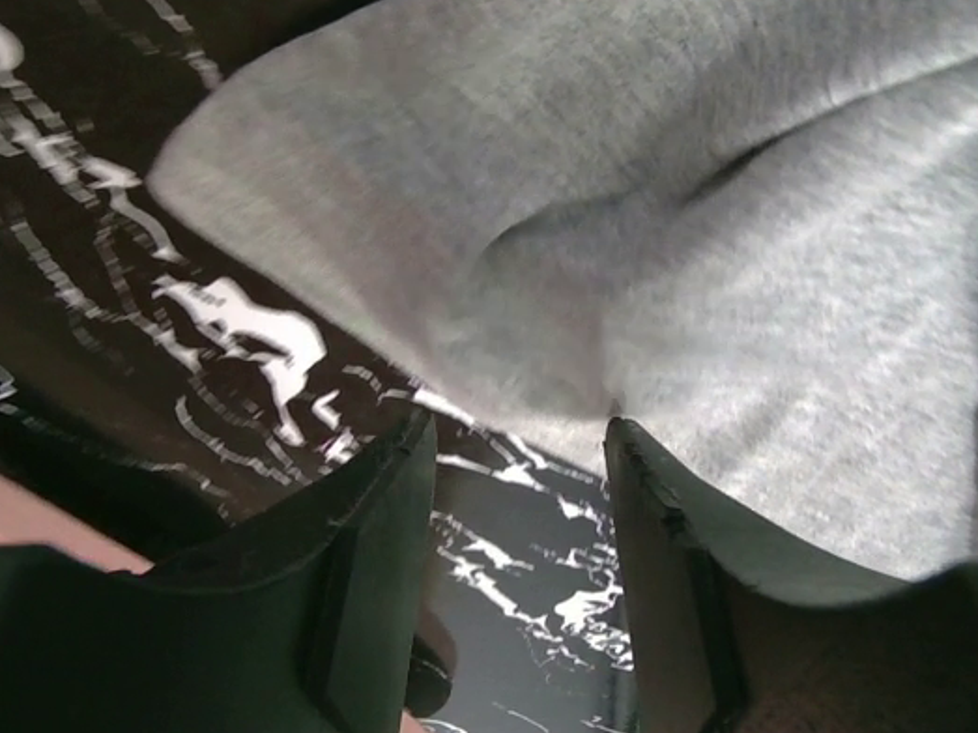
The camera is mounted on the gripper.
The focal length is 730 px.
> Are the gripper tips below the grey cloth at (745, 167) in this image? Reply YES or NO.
YES
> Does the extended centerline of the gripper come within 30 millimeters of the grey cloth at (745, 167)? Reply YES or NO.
NO
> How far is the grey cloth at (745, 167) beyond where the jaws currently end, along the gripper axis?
11 millimeters
